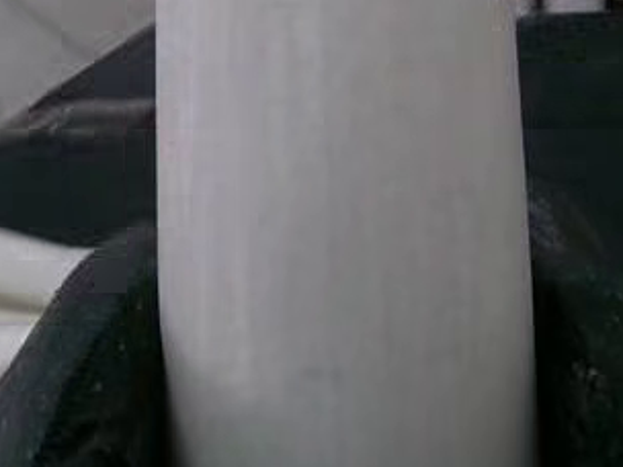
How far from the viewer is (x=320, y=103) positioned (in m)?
0.063

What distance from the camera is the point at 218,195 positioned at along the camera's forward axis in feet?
0.215

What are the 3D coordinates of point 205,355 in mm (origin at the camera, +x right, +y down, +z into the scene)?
(-9, 10, 67)

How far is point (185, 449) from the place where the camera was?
0.227 feet

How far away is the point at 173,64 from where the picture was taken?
0.068m

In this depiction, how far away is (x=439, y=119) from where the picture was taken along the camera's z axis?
0.211 feet

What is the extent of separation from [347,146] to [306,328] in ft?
0.046

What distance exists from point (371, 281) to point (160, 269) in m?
0.019

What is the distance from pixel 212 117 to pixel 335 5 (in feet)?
0.043

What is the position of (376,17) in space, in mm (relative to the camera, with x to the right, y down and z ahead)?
(5, -16, 62)

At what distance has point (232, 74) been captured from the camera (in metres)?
0.064

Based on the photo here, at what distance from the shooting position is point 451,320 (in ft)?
0.216

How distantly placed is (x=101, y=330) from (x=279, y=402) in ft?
0.051

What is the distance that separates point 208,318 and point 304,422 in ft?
0.036

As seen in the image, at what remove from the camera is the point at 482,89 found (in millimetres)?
67

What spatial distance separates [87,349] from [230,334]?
0.011 meters

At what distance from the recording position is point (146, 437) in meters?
0.068

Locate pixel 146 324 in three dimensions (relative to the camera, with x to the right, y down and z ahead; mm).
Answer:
(-14, 8, 71)
